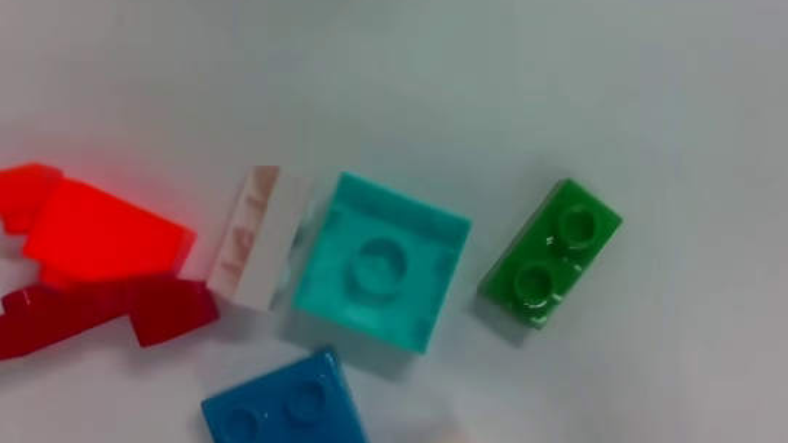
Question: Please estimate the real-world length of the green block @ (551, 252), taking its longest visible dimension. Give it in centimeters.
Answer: I'd say 3.3 cm.

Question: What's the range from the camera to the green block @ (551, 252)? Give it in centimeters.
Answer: I'd estimate 19.8 cm.

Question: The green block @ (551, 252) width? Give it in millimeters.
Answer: About 16 mm.

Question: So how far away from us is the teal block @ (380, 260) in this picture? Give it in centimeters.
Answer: Roughly 19.9 cm from the viewpoint.

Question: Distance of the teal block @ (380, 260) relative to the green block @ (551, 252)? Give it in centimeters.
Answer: Somewhere around 3.8 cm.

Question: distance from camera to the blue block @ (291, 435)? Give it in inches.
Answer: Looks like 7.6 in.

